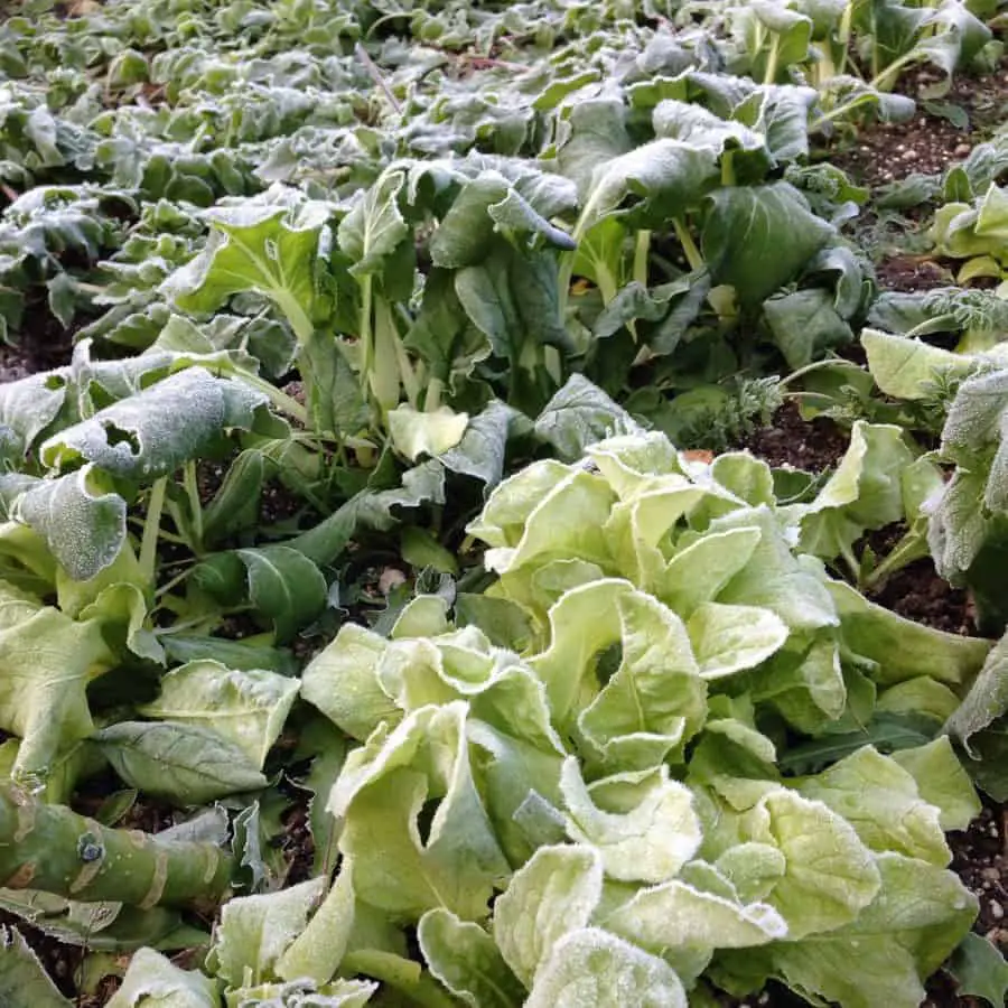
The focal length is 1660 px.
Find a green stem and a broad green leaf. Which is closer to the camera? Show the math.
Green stem: pixel (152, 530), depth ≈ 103.7 cm
Broad green leaf: pixel (397, 811), depth ≈ 81.9 cm
Comparison: 81.9 < 103.7
Answer: broad green leaf
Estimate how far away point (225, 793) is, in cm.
95.0
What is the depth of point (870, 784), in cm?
85.5
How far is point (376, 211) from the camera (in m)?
1.08
